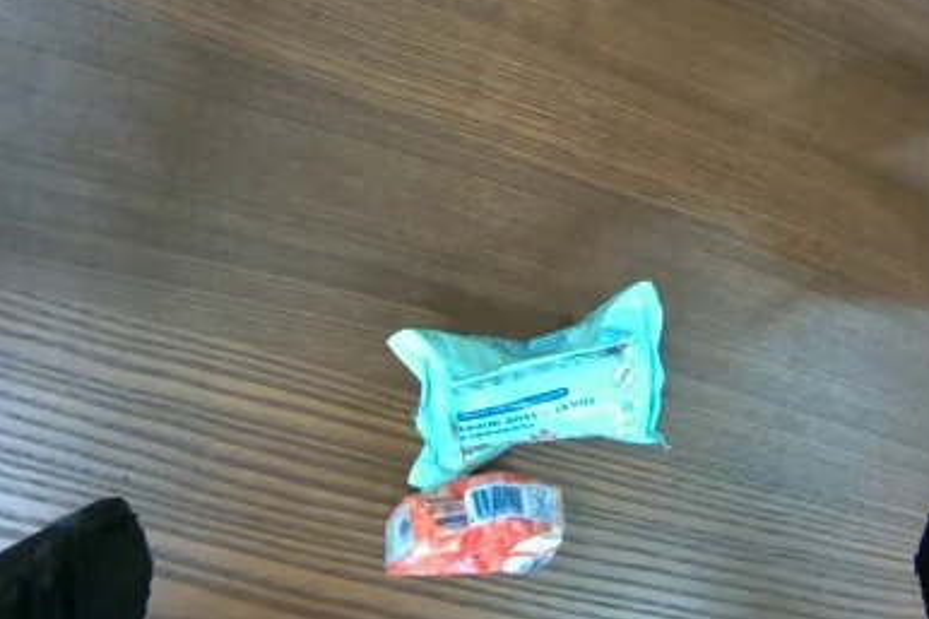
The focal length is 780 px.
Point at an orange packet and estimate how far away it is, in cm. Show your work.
Location: (480, 526)
Edge pixels: (388, 523), (561, 523)
Size in the image = 561 - 388 = 173 px
Real size ~ 7.4 cm
Distance from the camera = focal length * real size / size in the image = 780 * 7.4 / 173 = 33.4 cm
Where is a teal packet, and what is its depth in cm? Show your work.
Location: (566, 384)
Edge pixels: (420, 407), (661, 360)
Size in the image = sqrt((661 - 420)**2 + (407 - 360)**2) = 246 px
Real size ~ 10.8 cm
Distance from the camera = focal length * real size / size in the image = 780 * 10.8 / 246 = 34.2 cm
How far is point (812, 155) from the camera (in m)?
0.407
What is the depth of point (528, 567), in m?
0.344
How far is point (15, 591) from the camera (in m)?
0.072
